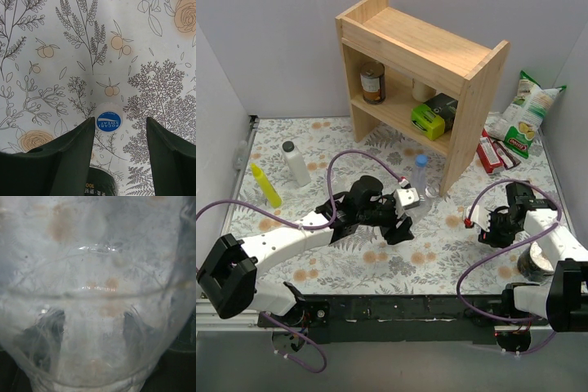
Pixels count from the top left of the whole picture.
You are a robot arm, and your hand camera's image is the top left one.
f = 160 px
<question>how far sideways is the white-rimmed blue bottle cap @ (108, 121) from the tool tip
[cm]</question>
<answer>Estimate: 1.2 centimeters to the left.</answer>
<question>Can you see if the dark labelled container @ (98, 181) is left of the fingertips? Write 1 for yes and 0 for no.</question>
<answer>1</answer>
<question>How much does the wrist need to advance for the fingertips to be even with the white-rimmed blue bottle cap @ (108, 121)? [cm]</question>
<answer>Around 0.6 centimeters forward.</answer>
